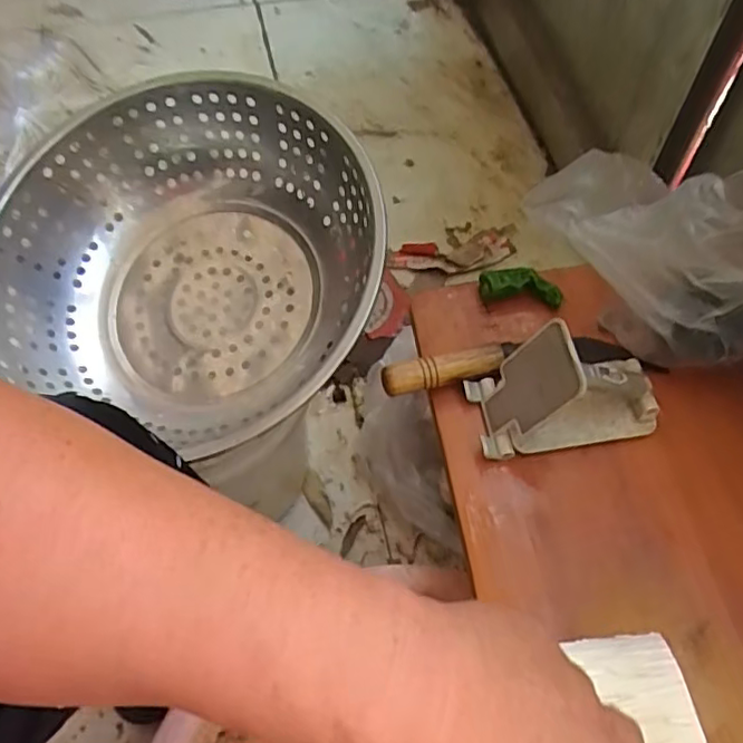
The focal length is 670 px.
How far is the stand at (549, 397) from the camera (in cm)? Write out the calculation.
Endpoints: (466, 399), (642, 369)
Physical size ≈ 12.9 cm
Size in the image = √((642 − 466)² + (399 − 369)²) = 179 px
Depth = focal length × physical size / size in the image = 670 × 12.9 / 179 = 48.3 cm
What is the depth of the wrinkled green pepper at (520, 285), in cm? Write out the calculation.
Endpoints: (477, 285), (561, 291)
Physical size ≈ 7.2 cm
Size in the image = √((561 − 477)² + (291 − 285)²) = 84 px
Depth = focal length × physical size / size in the image = 670 × 7.2 / 84 = 57.4 cm
